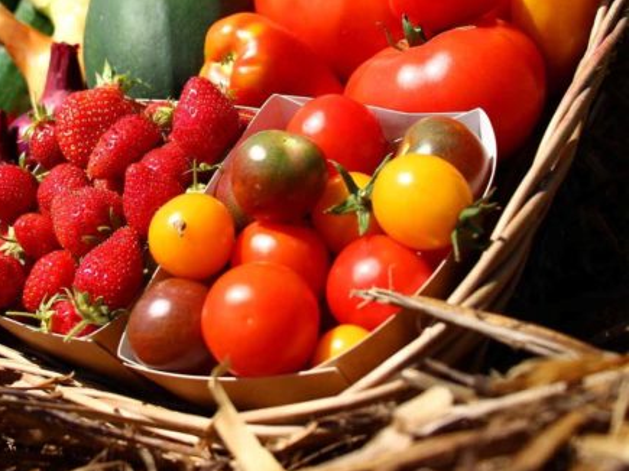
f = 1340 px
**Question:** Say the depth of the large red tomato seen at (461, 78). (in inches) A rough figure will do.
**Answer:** ~20 inches

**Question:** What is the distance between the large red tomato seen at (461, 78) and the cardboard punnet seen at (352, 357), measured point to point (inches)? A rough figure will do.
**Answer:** ~5 inches

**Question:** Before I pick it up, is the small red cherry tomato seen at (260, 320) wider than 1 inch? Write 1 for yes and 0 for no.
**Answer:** 1

